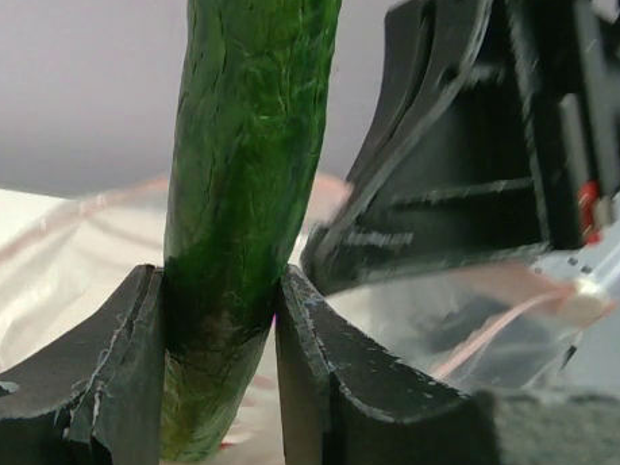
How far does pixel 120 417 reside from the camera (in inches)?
2.95

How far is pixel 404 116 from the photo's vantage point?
8.02 inches

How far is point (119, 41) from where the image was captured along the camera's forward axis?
568 mm

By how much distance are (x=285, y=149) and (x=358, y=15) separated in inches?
20.29

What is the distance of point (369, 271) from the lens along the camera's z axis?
17.8 cm

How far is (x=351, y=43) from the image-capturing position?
1.953 feet

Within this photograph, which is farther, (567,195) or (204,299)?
(567,195)

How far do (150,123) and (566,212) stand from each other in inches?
20.24

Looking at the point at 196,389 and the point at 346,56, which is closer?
the point at 196,389

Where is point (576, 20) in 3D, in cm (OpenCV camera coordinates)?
(8.6, -7.0, 20.0)

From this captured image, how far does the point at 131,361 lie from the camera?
84mm

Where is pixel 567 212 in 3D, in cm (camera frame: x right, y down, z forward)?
(8.2, -0.6, 20.0)

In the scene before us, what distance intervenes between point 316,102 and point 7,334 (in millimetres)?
460

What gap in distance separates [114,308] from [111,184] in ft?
2.00

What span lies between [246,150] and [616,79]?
0.551 feet

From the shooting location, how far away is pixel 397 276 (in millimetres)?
183

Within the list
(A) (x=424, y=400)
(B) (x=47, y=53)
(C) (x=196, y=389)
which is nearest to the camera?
(A) (x=424, y=400)

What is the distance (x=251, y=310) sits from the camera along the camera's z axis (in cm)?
12.5

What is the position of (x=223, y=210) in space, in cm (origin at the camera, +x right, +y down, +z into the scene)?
(-1.7, -0.4, 10.9)

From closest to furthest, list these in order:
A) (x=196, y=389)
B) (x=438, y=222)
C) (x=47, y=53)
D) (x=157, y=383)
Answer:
(x=157, y=383)
(x=196, y=389)
(x=438, y=222)
(x=47, y=53)

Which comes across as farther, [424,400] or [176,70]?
[176,70]

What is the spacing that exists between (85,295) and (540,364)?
14.95 inches

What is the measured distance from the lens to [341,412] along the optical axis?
0.211 feet
